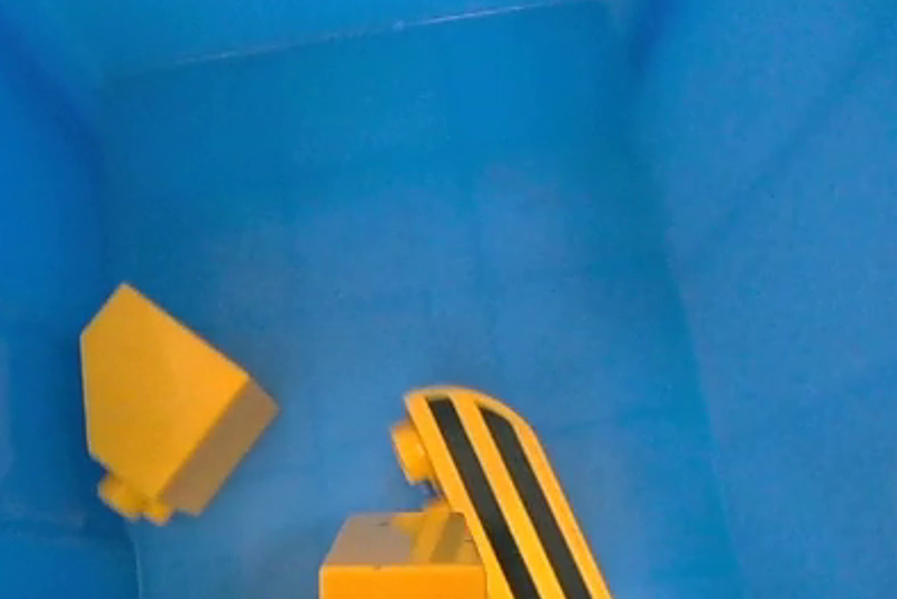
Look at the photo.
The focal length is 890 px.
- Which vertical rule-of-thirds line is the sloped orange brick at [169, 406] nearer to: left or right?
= left
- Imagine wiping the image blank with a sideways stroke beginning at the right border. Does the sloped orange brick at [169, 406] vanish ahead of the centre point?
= no
